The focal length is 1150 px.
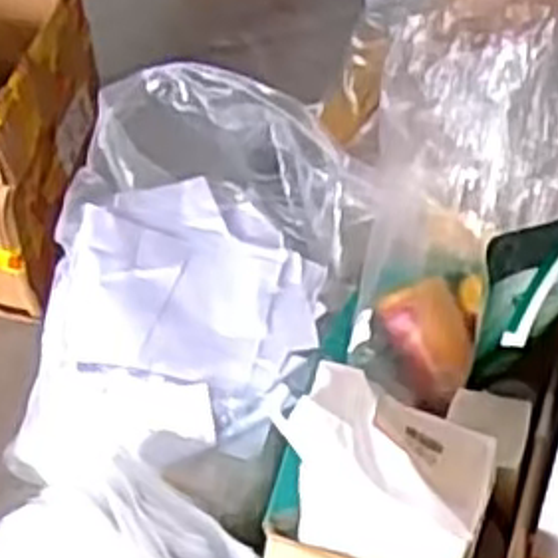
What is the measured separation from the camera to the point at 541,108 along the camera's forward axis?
3.327 feet

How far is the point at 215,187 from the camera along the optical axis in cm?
111.5

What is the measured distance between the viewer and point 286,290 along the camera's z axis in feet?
3.437

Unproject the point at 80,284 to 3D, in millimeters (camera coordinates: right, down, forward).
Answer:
(-185, 5, 1063)

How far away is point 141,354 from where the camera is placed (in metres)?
1.010

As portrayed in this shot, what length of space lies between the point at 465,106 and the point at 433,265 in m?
0.142

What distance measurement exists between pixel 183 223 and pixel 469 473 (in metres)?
0.390

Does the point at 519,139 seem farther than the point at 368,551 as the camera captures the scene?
Yes

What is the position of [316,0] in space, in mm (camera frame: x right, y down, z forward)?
(56, -437, 1878)

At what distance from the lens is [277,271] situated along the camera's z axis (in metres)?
1.057

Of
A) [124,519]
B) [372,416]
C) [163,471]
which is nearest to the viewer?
[372,416]

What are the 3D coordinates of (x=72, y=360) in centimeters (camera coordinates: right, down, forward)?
(-18.9, 7.4, 104.4)

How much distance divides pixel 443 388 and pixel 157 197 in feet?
1.049

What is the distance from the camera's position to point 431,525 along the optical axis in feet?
2.680

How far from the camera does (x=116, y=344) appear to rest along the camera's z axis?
40.32 inches

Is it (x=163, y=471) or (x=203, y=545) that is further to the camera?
(x=163, y=471)

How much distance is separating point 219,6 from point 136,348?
38.17 inches

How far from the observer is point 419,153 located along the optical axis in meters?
1.073

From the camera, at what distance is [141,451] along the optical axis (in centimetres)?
99.7

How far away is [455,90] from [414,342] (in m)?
0.225

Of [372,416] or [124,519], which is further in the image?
[124,519]

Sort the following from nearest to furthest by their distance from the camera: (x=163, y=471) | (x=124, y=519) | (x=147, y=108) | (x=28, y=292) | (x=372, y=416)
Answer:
(x=372, y=416), (x=124, y=519), (x=163, y=471), (x=147, y=108), (x=28, y=292)

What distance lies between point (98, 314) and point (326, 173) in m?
0.245
